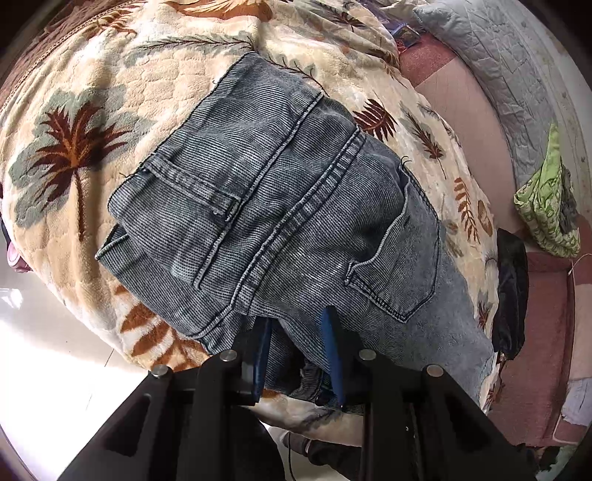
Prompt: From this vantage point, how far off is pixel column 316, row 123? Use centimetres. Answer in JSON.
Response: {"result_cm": 12.2}

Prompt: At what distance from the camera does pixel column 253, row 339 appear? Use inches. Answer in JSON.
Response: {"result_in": 3.6}

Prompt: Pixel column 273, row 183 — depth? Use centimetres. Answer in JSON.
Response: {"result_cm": 11.5}

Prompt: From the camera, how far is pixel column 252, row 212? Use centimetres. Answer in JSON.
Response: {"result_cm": 11.2}

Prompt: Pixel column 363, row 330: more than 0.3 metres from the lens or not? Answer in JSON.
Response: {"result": false}

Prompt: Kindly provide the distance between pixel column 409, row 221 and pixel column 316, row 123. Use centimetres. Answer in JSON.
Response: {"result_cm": 9.1}

